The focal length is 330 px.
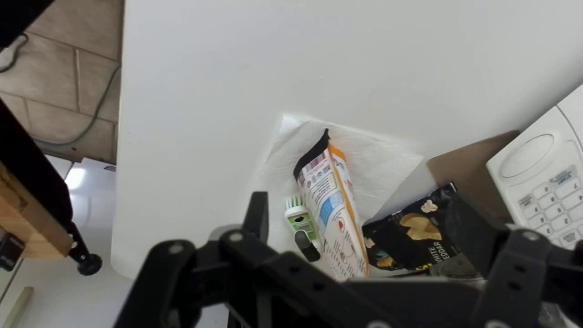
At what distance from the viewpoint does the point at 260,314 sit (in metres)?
0.098

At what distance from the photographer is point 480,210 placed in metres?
0.135

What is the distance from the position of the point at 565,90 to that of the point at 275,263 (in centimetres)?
39.8

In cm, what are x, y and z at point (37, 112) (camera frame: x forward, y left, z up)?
(131.2, 100.5, 20.6)

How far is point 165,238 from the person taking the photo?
1.854 feet

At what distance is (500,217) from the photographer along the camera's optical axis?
0.527 meters

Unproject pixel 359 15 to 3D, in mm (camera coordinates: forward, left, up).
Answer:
(282, -55, 127)

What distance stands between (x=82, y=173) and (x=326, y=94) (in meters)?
1.409

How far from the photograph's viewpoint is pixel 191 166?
0.426 meters

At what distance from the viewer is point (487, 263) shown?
0.129 metres

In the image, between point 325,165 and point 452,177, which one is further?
point 452,177

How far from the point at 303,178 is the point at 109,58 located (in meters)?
1.052

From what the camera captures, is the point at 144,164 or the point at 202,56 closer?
the point at 202,56

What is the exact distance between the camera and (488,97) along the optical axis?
0.353 m

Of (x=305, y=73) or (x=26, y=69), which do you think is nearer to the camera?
(x=305, y=73)

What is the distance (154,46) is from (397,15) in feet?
0.703

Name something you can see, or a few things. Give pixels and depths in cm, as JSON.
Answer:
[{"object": "packet", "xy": [330, 205], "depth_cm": 33.4}, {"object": "towel", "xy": [383, 159], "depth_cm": 41.4}]

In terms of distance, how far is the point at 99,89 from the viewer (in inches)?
48.35
